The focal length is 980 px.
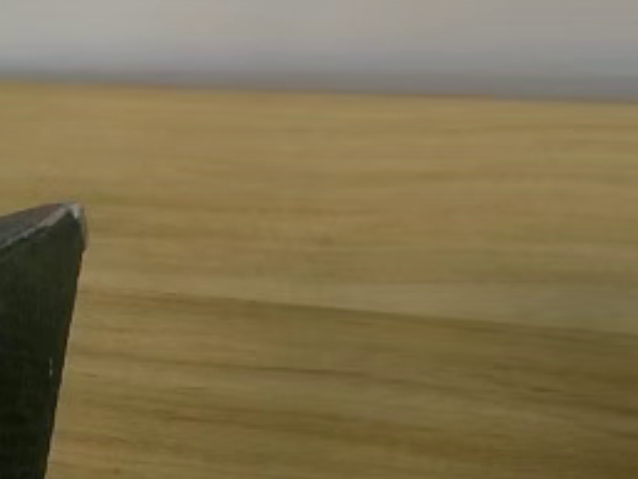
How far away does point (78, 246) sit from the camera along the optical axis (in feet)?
0.337

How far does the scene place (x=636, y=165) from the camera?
20.9 cm

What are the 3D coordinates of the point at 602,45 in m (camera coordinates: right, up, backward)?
(0.067, 0.046, -0.227)

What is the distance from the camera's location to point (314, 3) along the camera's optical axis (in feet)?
0.760

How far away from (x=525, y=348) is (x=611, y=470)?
0.029m

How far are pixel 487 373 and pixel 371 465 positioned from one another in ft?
0.088

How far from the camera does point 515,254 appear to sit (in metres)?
0.197

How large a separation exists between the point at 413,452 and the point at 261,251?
5.7 cm

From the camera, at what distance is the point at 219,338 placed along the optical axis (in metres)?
0.195

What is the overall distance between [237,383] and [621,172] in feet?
0.305

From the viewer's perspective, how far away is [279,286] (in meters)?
0.201

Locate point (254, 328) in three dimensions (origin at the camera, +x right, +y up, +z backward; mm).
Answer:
(-13, -17, -195)

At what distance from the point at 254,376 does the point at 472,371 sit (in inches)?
1.62

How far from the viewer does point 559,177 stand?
21.0 centimetres

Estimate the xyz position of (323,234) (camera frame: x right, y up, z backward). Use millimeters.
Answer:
(1, 1, -208)

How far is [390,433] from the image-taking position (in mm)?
175

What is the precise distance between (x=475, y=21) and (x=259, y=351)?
9.5 centimetres

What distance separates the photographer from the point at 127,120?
0.251 m
